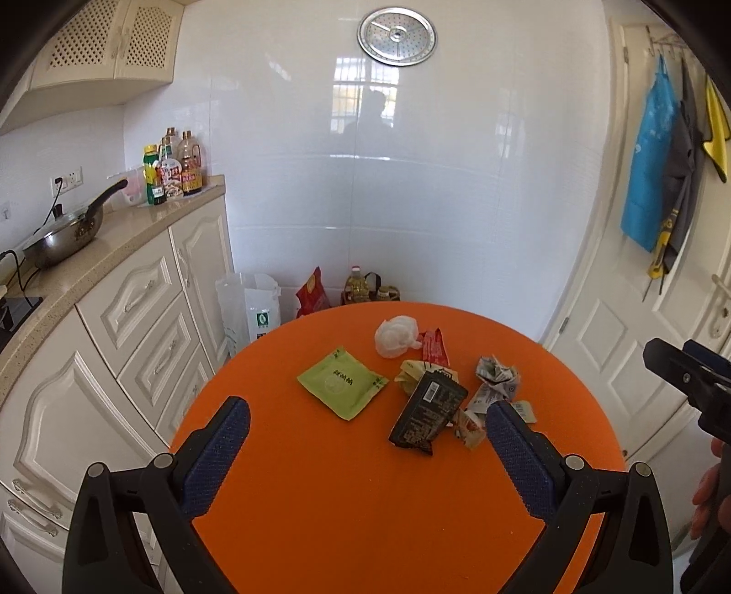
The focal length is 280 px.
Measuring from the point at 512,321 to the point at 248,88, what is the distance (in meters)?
1.782

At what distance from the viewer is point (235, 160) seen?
994 millimetres

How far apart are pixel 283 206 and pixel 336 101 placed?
499mm

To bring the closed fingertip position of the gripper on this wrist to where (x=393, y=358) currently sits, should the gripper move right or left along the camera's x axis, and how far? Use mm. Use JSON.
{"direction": "right", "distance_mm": 41}

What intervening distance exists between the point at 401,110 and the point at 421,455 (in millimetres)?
1130

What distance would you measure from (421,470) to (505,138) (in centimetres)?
125.5

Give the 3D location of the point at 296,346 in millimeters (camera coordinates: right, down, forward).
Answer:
(-98, 49, 402)

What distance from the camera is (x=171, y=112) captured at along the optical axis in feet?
2.638

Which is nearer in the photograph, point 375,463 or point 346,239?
point 375,463

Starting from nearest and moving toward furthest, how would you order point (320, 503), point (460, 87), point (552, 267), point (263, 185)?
point (320, 503) < point (460, 87) < point (263, 185) < point (552, 267)

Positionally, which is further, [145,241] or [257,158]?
[257,158]

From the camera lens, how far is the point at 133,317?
54.7 cm

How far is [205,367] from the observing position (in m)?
0.965

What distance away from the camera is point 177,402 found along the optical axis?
748mm

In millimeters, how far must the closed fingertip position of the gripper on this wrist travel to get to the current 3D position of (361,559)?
189

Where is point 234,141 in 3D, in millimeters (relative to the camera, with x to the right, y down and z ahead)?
(-538, -707, 943)

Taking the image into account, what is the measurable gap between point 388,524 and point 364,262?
118.5 centimetres

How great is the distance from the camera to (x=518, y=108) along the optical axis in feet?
2.809

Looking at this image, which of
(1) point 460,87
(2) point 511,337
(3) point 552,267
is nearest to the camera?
(2) point 511,337

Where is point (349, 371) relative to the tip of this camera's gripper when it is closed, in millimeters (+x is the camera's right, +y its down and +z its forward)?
(-20, 42, 239)

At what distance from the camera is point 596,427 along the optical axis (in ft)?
0.972

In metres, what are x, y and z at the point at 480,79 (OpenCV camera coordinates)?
(0.463, -0.934, 0.797)

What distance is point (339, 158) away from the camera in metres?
1.027

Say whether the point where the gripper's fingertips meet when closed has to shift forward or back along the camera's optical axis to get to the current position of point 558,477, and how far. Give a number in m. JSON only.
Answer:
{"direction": "back", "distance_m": 0.074}

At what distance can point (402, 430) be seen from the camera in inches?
11.37

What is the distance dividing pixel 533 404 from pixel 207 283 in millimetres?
1057
